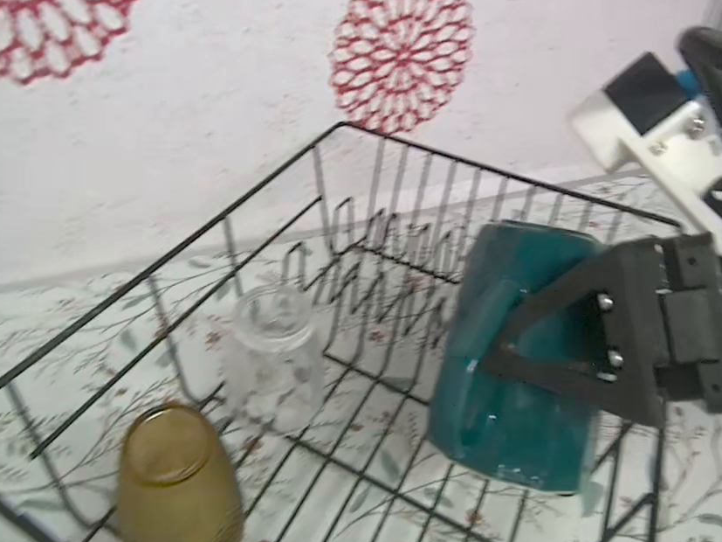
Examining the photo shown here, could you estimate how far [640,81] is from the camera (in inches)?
9.94

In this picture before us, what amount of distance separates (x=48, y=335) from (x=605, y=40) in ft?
2.212

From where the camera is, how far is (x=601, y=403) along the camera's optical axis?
23.6 cm

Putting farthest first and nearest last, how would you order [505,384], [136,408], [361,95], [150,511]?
1. [361,95]
2. [136,408]
3. [150,511]
4. [505,384]

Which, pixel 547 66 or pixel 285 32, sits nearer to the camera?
pixel 285 32

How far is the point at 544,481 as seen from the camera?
0.258 metres

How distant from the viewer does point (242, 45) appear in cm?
52.0

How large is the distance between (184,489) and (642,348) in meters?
0.220

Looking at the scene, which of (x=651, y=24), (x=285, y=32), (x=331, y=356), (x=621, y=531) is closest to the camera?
(x=621, y=531)

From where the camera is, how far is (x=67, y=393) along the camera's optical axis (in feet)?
1.477

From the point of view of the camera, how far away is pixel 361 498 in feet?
1.328

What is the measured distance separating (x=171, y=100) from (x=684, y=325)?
1.466 feet

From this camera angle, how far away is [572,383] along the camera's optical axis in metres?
0.241

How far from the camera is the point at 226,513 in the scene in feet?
1.073

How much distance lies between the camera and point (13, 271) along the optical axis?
0.536 meters

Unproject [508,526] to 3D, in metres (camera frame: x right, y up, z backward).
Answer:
(0.098, -0.161, -0.399)

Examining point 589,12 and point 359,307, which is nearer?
point 359,307

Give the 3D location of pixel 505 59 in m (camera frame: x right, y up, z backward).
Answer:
(0.162, 0.224, -0.659)

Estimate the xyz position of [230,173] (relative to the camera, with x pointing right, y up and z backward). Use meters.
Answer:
(-0.132, 0.091, -0.584)

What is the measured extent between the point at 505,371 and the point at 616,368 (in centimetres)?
4.4

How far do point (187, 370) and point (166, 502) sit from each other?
0.633 feet

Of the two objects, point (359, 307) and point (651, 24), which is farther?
point (651, 24)

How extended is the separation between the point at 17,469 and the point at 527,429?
1.129 feet
